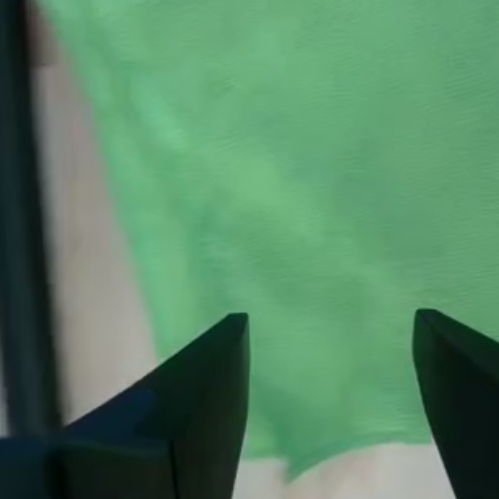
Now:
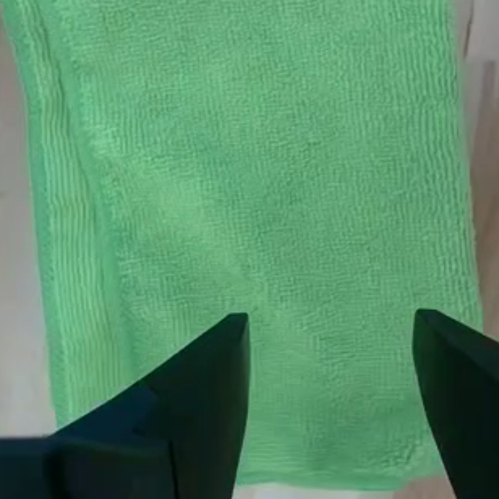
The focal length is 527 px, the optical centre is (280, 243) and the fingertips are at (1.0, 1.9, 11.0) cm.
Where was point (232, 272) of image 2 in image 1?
[318, 241]
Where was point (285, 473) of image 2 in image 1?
[404, 432]
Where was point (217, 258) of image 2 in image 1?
[300, 230]
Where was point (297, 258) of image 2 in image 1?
[383, 216]
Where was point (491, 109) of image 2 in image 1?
out of view
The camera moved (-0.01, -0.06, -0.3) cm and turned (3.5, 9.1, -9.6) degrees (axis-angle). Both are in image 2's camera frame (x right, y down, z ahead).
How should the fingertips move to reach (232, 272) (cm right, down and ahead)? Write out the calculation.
Match in image 1: (318, 241)
Lens distortion: small
Corrected for the turn = (318, 241) rotated by (-3.5, -9.1, 9.6) degrees = (232, 273)
Parallax in y = 273 − 272 = 1 px, too small to triangulate
Depth by eye ≈ 19.1 cm
Right of the camera = (x − centre x) × depth ÷ focal length = (232 − 280) × 19.1 ÷ 527 = -1.7 cm
Down from the camera = (y − centre y) × depth ÷ focal length = (272 − 243) × 19.1 ÷ 527 = 1.1 cm
Offset = (right, down, depth) − fingertips = (-1.7, 1.1, 19.1) − (1.0, 1.9, 11.0) = (-2.7, -0.8, 8.1) cm
Between the fingers? no
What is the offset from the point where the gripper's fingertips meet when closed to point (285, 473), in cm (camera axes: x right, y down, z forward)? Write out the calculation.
Match in image 1: (404, 432)
Lens distortion: small
Corrected for the turn = (404, 432) rotated by (-3.5, -9.1, 9.6) degrees = (285, 476)
Parallax in y = 476 − 473 = 3 px, too small to triangulate
Depth by eye ≈ 18.9 cm
Right of the camera = (x − centre x) × depth ÷ focal length = (285 − 280) × 18.9 ÷ 527 = 0.2 cm
Down from the camera = (y − centre y) × depth ÷ focal length = (473 − 243) × 18.9 ÷ 527 = 8.2 cm
Offset = (right, down, depth) − fingertips = (0.2, 8.2, 18.9) − (1.0, 1.9, 11.0) = (-0.8, 6.3, 7.9) cm
Between the fingers? no
